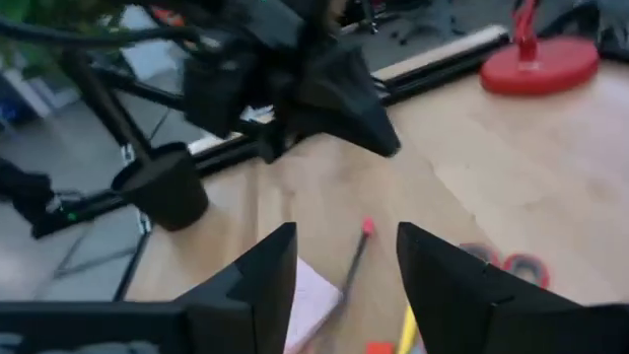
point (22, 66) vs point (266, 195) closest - Point (22, 66)
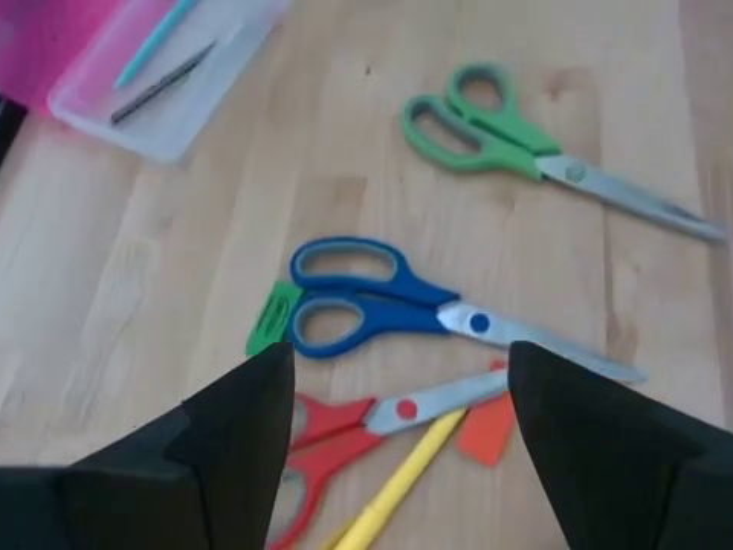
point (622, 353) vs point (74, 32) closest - Point (622, 353)
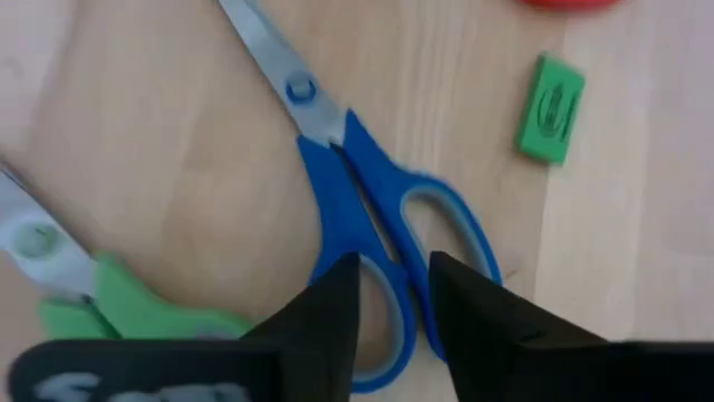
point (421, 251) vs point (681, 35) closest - Point (421, 251)
